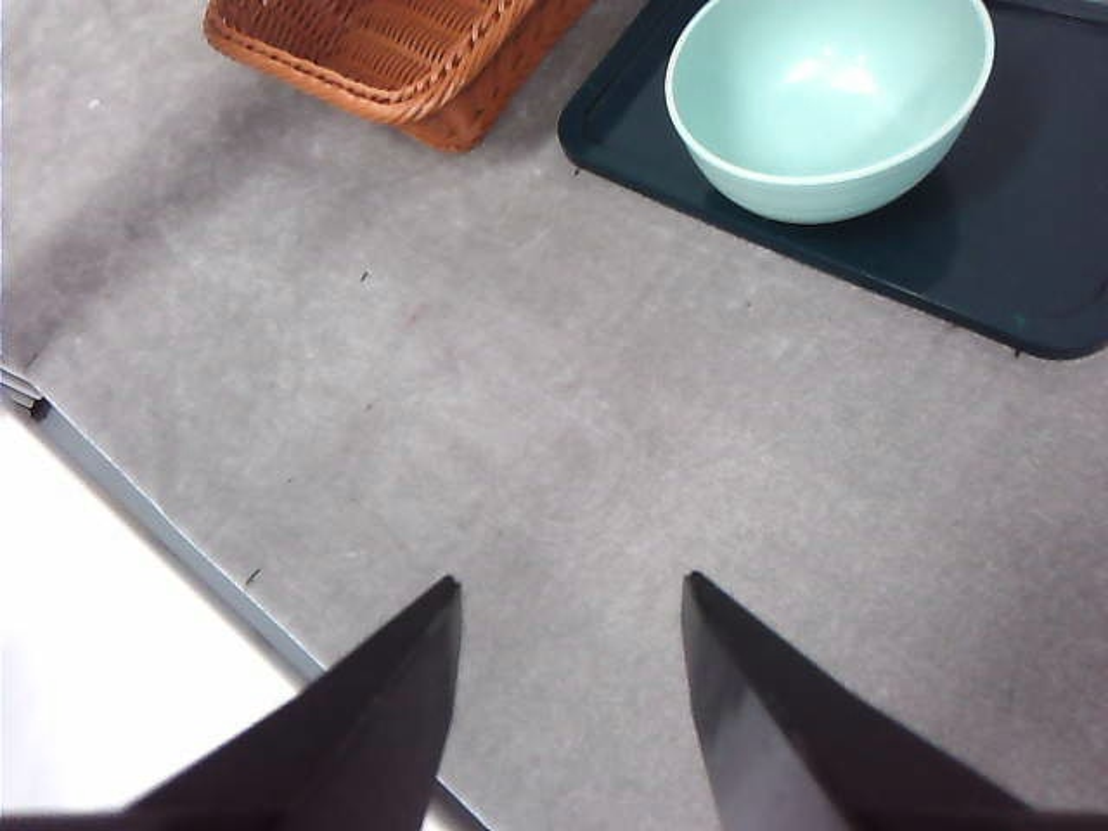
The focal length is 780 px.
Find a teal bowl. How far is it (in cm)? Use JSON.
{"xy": [814, 108], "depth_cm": 36.2}
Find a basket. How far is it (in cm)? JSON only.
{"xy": [459, 77], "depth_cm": 35.6}
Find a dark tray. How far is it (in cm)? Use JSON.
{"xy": [994, 246], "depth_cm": 31.2}
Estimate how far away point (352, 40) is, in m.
0.478
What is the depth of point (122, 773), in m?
0.334
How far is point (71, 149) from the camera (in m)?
0.531
